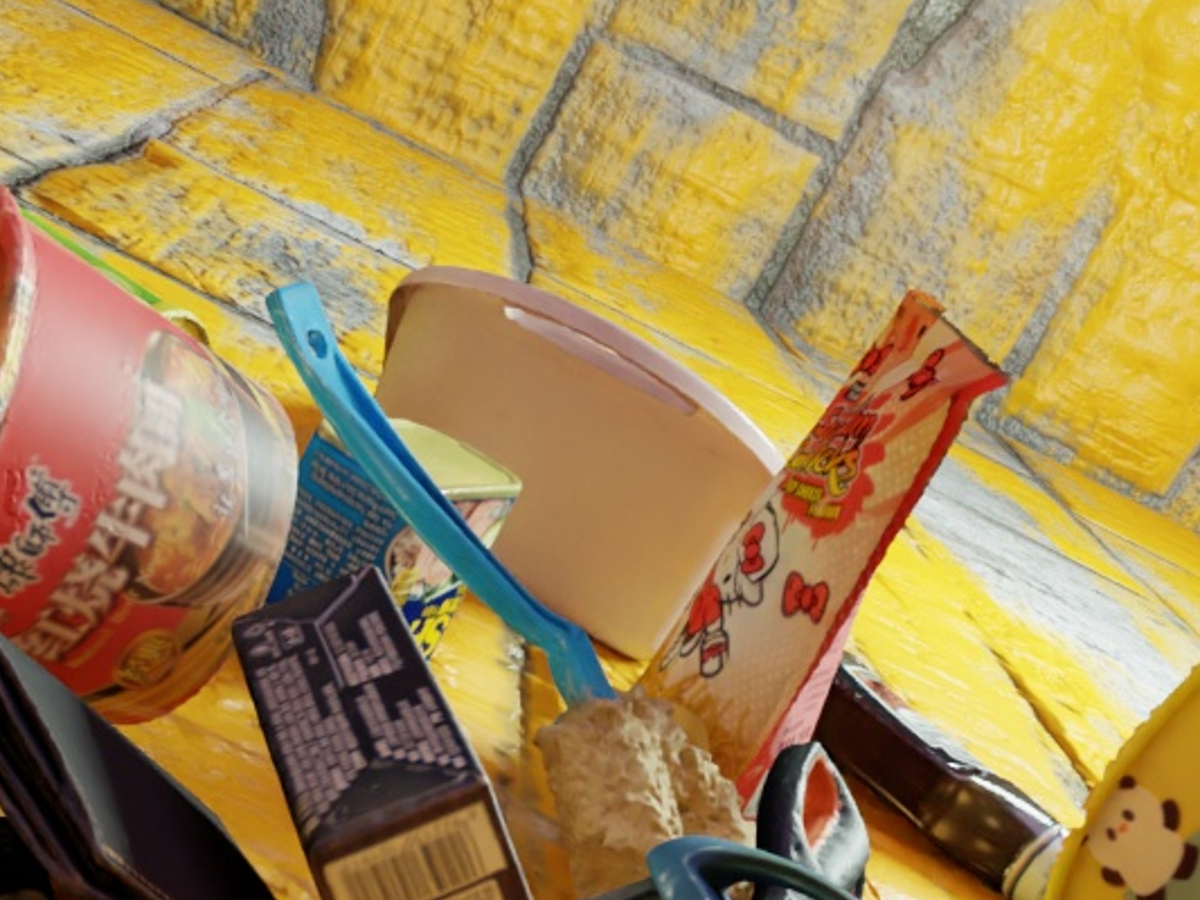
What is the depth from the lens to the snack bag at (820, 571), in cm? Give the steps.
Edge pixels: (958, 328), (705, 743)
Actual size across the line of sight ≈ 16.8 cm
Size in pixels = sqrt((958 - 705)^2 + (743 - 328)^2) = 486 px
Focal length ≈ 2070 px
Distance = focal length * actual size / size in pixels = 2070 * 16.8 / 486 = 71.6 cm
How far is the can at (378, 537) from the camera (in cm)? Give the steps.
Edge pixels: (301, 456), (503, 526)
Actual size across the line of sight ≈ 7.6 cm
Size in pixels = sqrt((503 - 301)^2 + (526 - 456)^2) = 214 px
Distance = focal length * actual size / size in pixels = 2070 * 7.6 / 214 = 73.5 cm
